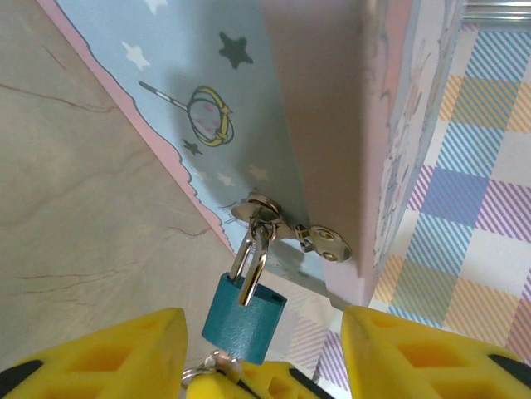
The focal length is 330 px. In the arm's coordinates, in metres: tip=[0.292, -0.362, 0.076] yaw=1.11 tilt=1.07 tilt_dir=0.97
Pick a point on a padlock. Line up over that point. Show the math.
Padlock: at (245, 324)
Spot straight below the gripper: (126, 259)
Gap right in the image ≈ 0.006 m
Gap up in the image ≈ -0.015 m
Image right, in the arm's axes = (cos(yaw), sin(yaw)) = (cos(1.11), sin(1.11)) = (0.445, 0.896)
Image up, in the arm's axes = (-sin(yaw), cos(yaw)) = (-0.896, 0.445)
Move = gap right · image right + gap up · image up = 0.006 · (0.445, 0.896) + (-0.015) · (-0.896, 0.445) = (0.016, -0.001) m
Target = tip + move = (0.292, -0.362) + (0.016, -0.001) = (0.308, -0.363) m
Length of the move = √(0.016² + (-0.001)²) = 0.016 m
Already lined up (within 0.02 m)? 0.016 < 0.02, so yes
